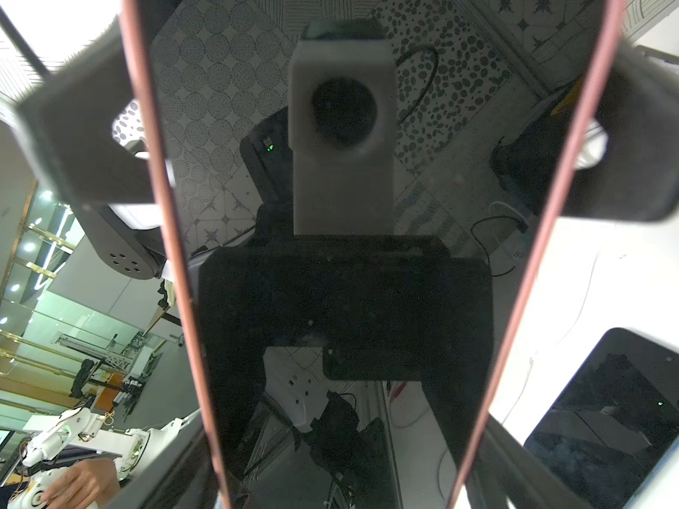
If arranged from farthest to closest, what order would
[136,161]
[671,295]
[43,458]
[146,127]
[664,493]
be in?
[43,458], [671,295], [664,493], [136,161], [146,127]

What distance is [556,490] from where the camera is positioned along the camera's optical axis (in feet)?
0.20

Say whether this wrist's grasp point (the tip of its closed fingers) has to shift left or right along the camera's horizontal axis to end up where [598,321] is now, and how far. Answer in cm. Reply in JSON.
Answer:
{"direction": "right", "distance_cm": 26.8}

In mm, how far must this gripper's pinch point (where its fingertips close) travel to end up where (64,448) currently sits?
926

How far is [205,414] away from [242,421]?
0.58 inches

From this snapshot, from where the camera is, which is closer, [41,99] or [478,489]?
[41,99]

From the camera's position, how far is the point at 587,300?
0.31 m

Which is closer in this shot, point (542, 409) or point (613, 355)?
point (613, 355)

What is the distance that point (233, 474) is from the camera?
0.281 feet

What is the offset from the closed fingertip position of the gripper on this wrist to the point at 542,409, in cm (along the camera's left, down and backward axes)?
(-20.8, 9.9, -19.8)

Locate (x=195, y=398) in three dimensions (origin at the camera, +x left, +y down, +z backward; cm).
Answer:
(147.2, 136.3, -292.7)

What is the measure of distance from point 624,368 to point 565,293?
0.297ft

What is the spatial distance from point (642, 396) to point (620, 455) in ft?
0.16

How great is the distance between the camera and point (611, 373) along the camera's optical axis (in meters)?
0.26

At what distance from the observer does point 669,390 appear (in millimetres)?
233

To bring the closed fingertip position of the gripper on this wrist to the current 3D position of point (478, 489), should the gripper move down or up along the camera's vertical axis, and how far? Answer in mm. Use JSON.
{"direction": "down", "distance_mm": 17}

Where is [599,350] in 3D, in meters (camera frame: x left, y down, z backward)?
(-0.252, 0.087, -0.277)

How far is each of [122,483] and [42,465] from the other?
2.916 feet

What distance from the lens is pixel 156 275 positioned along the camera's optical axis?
343 millimetres

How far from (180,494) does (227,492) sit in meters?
0.02

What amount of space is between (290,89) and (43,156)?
6.6 cm

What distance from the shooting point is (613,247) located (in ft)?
1.05

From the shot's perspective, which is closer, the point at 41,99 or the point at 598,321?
the point at 41,99

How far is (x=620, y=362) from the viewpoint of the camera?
0.26 metres

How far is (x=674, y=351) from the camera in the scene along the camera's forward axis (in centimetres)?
24.1

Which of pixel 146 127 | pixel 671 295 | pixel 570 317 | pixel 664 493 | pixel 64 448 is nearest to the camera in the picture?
pixel 146 127

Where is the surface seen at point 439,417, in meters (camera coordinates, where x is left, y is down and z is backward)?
(-0.033, 0.049, -0.093)
